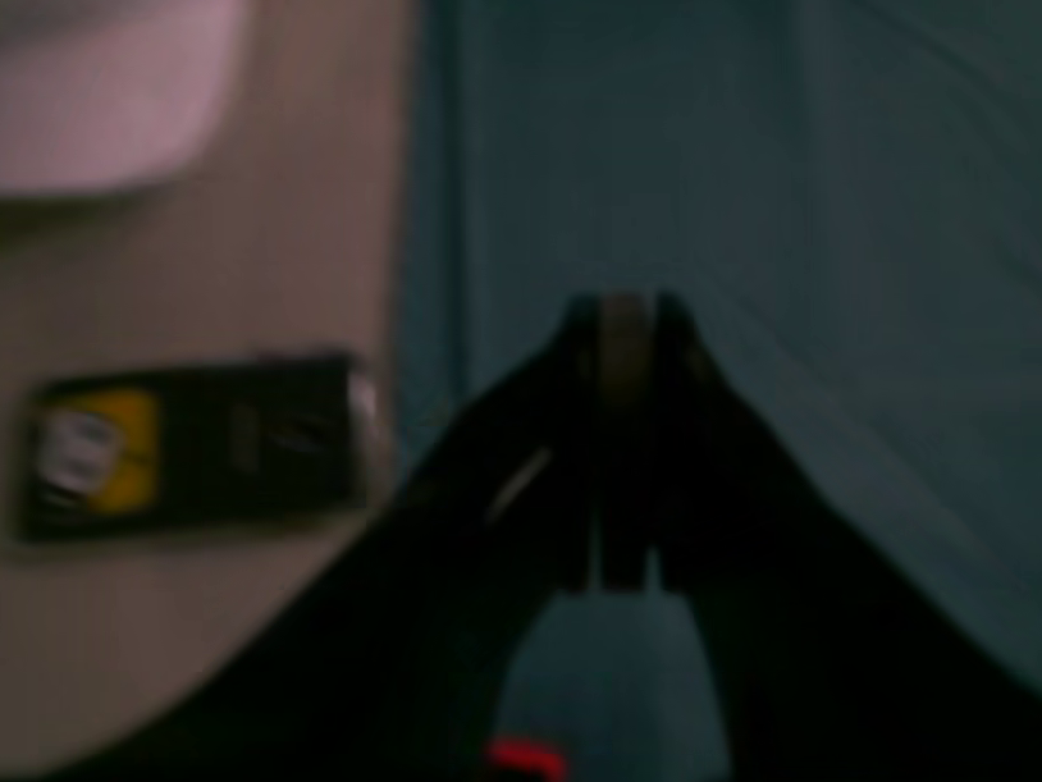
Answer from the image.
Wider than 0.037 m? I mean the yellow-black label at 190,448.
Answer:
Yes
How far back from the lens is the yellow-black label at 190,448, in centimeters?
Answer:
27.5 cm
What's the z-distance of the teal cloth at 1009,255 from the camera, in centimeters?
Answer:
26.9 cm
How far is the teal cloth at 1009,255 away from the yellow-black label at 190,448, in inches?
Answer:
13.0 in
